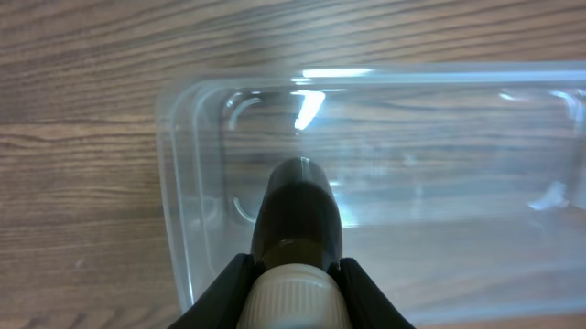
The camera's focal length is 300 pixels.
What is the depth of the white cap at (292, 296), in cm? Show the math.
Actual size ~ 2.4 cm
Opposite edges: (247, 296), (341, 296)
Apparent size = 341 - 247 = 94 px
Distance from the camera = focal length * actual size / apparent size = 300 * 2.4 / 94 = 7.7 cm
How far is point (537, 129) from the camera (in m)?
0.243
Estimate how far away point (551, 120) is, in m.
0.242
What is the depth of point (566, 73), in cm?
23.3
